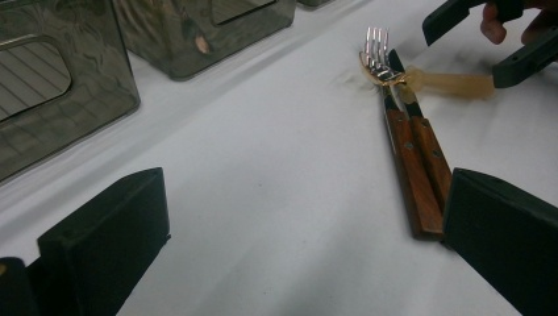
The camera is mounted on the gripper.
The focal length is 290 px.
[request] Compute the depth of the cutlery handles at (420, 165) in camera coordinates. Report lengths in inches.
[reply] 6.8 in
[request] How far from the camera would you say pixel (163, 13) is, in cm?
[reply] 17.2 cm
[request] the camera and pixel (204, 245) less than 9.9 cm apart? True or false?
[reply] False
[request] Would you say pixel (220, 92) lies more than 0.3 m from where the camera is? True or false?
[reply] False
